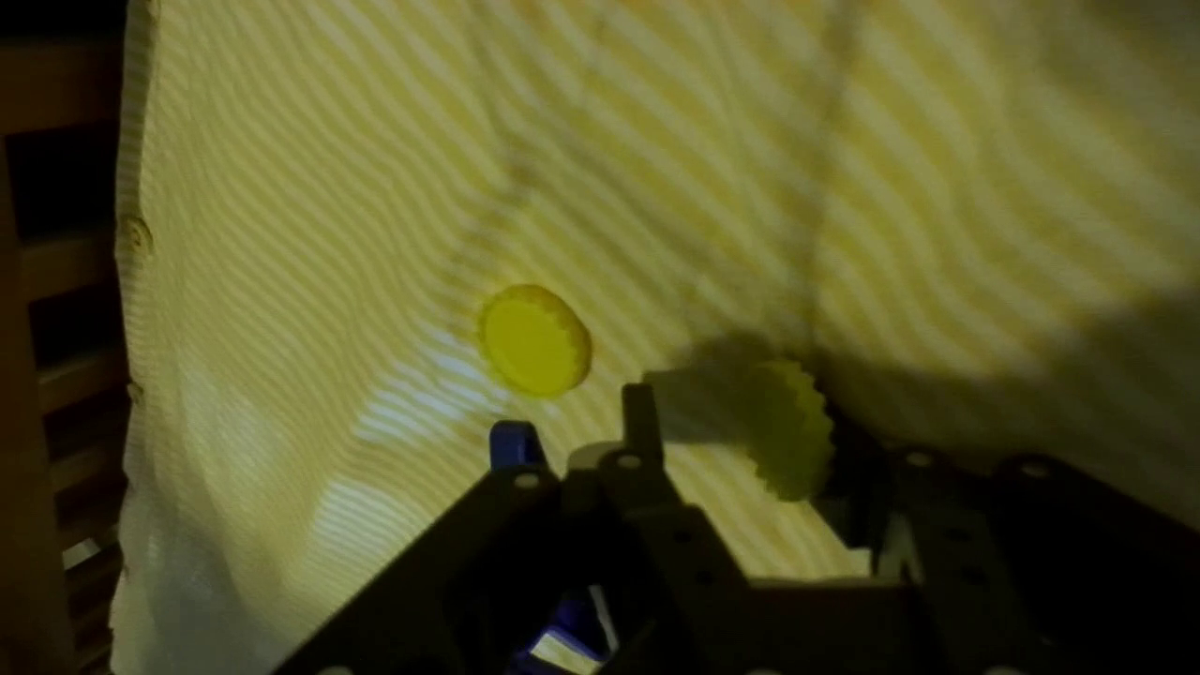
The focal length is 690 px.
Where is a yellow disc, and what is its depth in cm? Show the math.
Position in the image: (535, 338)
Edges: (502, 292), (567, 390)
Size in the image = √((567 - 502)² + (390 - 292)²) = 118 px
Real size ≈ 3.2 cm
Distance from the camera = focal length × real size / size in the image = 690 × 3.2 / 118 = 18.7 cm
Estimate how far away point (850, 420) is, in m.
0.144
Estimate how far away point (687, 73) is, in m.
0.132
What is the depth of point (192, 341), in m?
0.291
